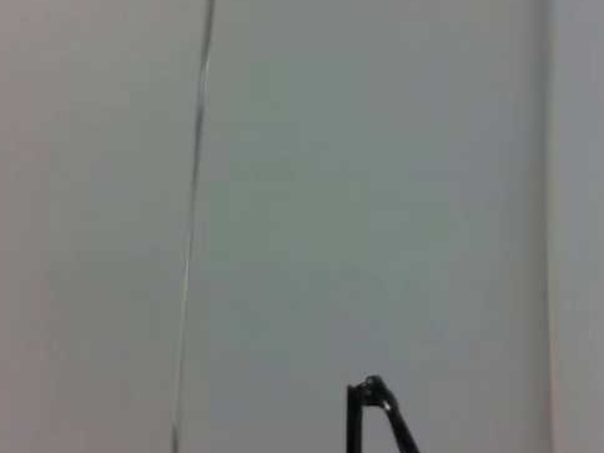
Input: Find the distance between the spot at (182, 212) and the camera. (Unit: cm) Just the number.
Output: 60.7
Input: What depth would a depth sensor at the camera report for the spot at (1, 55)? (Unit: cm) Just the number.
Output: 59.0
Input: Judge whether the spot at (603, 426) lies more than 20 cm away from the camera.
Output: Yes
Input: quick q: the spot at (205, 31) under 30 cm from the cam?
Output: No
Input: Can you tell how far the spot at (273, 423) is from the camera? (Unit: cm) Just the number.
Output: 60.1
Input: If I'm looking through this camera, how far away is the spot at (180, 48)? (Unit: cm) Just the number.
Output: 62.6
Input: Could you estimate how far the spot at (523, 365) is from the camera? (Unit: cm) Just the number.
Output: 65.8
